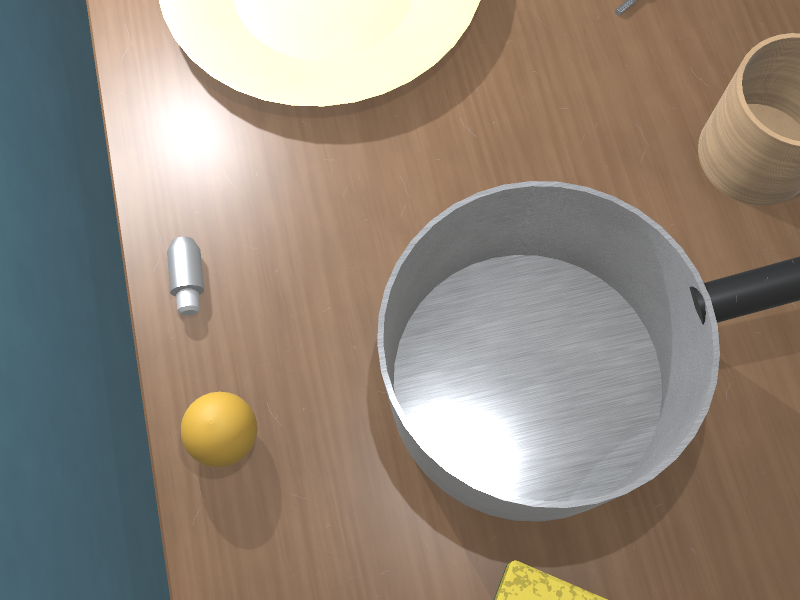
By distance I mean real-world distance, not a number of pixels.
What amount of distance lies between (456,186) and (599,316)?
0.12 metres

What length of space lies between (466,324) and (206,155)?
20.6cm

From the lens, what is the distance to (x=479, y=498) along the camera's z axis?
17.97 inches

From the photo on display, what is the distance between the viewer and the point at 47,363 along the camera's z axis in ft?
2.66

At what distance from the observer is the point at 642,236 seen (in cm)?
48.3

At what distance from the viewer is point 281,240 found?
57.3 cm

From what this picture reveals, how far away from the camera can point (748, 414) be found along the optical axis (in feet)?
1.74

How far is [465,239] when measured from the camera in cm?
51.8

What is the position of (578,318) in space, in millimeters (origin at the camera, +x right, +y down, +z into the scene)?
(108, 11, 548)

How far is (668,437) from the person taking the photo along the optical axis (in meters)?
0.48

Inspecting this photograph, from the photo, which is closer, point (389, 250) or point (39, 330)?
point (389, 250)

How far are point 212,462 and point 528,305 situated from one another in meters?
0.21

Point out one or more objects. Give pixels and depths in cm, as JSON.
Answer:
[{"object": "pot", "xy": [554, 347], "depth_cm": 54.2}, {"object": "ball", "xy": [218, 429], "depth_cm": 49.2}]

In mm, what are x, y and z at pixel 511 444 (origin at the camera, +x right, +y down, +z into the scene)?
(65, 84, 524)

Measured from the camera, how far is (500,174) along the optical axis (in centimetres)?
58.5

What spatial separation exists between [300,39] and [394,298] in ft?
0.77

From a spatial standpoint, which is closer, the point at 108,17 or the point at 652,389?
the point at 652,389

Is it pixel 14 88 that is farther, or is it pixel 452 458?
pixel 14 88
